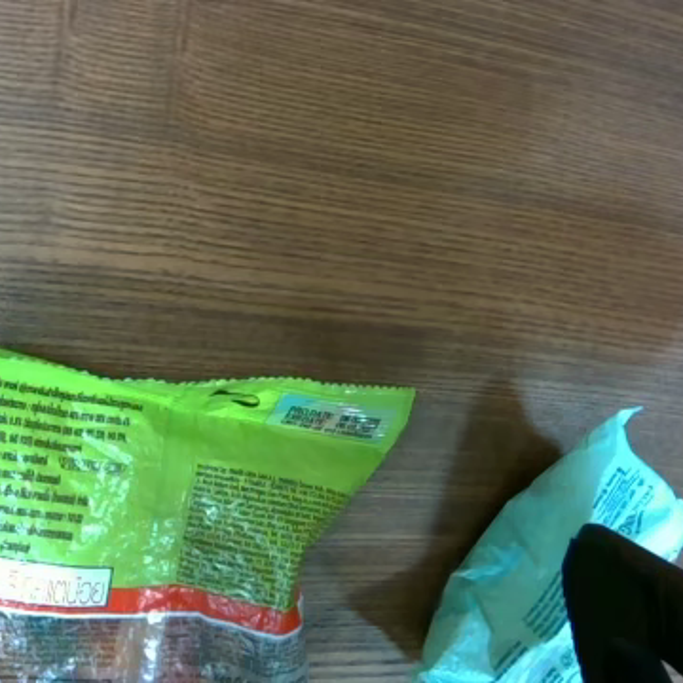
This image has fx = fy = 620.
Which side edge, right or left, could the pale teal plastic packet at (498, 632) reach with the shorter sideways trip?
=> right
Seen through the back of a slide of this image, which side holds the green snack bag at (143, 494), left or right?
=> right
